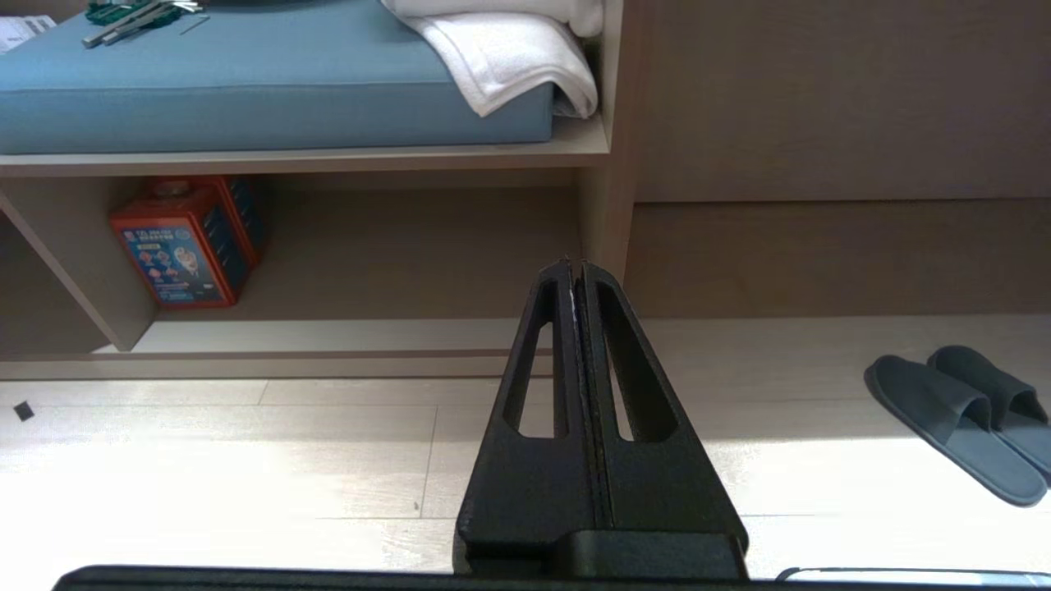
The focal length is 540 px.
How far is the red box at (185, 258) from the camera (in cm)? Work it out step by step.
Physical size ≈ 19.5 cm
Edge pixels: (161, 199), (205, 306)
Size in pixels = √((205 - 161)² + (306 - 199)²) = 116 px
Distance from the camera = focal length · physical size / size in pixels = 540 · 19.5 / 116 = 90.8 cm
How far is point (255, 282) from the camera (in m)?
1.011
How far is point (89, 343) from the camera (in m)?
0.919
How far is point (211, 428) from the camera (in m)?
0.872
